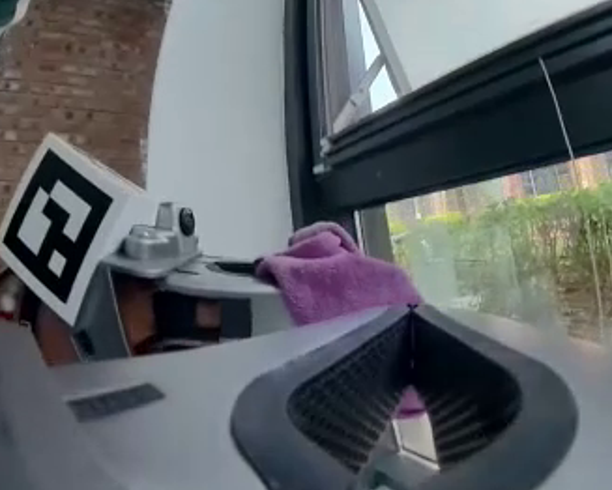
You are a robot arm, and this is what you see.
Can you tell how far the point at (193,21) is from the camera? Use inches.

The point at (193,21) sits about 17.5 in away.

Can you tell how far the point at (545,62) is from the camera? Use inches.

The point at (545,62) sits about 6.0 in away.

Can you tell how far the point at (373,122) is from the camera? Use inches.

The point at (373,122) sits about 14.6 in away.

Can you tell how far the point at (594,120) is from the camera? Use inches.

The point at (594,120) sits about 5.4 in away.

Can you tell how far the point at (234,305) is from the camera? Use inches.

The point at (234,305) sits about 5.4 in away.

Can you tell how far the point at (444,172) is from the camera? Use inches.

The point at (444,172) sits about 11.6 in away.

